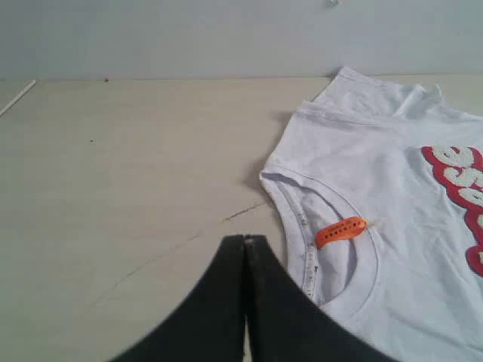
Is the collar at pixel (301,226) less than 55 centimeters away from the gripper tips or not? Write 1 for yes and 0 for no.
1

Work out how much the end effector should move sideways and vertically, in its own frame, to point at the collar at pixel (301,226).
5.9 centimeters to the right / 11.4 centimeters down

